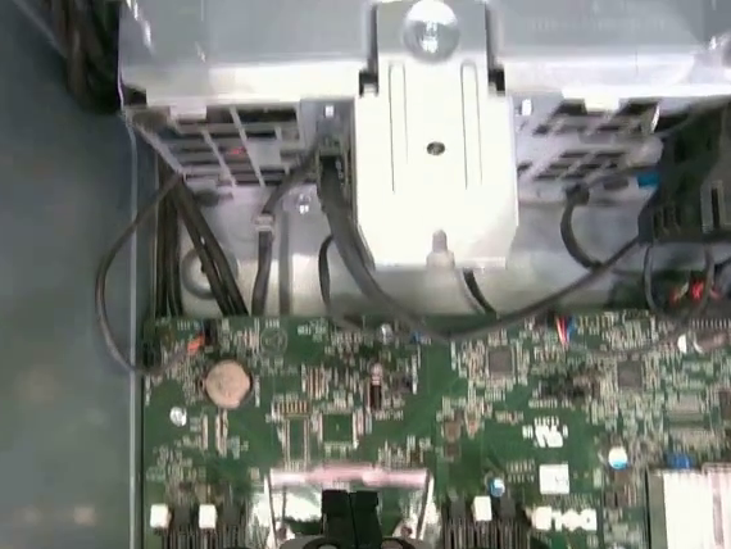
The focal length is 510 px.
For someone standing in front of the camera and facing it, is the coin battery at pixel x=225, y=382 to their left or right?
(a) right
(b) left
(a)
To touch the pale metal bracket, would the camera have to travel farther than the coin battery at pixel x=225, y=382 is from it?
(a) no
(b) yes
(a)
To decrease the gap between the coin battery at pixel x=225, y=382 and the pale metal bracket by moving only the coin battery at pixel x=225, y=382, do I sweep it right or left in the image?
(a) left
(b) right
(b)
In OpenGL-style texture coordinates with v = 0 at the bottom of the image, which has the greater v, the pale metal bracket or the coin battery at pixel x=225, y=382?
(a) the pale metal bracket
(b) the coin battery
(a)
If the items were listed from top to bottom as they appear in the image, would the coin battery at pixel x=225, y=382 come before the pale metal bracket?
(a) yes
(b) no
(b)
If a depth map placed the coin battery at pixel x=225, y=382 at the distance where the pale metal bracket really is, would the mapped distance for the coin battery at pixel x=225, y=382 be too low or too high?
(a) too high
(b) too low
(b)
